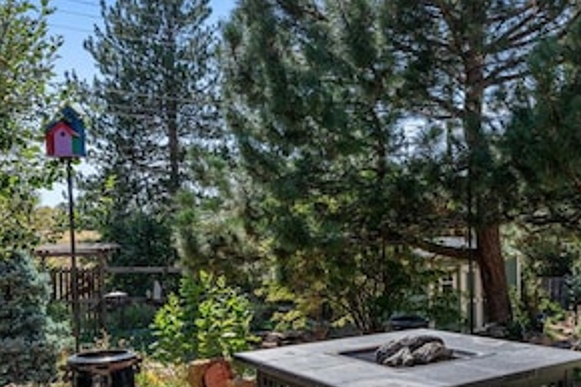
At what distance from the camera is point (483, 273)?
5.41m

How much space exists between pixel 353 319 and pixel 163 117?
11.6 metres

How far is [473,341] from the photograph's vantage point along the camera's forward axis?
8.97 feet

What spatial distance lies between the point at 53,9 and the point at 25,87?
2.13 feet

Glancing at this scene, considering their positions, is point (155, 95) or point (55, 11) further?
point (155, 95)

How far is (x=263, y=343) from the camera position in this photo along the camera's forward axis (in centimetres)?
644

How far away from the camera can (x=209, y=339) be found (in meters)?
5.19

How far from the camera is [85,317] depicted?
1064cm

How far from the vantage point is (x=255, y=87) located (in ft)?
18.4

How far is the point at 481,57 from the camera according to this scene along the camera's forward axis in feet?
16.9

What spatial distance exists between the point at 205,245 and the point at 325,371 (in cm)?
365

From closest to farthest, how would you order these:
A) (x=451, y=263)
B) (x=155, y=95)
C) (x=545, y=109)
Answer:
(x=545, y=109), (x=451, y=263), (x=155, y=95)

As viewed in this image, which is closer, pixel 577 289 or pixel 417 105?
pixel 417 105

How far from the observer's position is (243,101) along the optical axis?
18.9ft

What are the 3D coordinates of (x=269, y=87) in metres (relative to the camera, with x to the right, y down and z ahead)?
(-0.14, -0.86, 5.08)

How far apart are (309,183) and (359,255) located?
96cm

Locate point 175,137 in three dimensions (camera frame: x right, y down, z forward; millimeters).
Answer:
(-2968, -1424, 16887)

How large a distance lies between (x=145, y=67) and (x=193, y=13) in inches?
71.1

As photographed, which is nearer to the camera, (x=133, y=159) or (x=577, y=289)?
(x=577, y=289)

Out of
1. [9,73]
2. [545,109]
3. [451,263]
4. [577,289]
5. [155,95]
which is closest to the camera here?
[545,109]

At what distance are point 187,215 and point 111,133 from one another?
11.5 m

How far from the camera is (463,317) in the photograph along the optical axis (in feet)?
21.2

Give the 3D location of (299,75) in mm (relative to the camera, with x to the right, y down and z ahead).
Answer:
(109, -943, 4980)
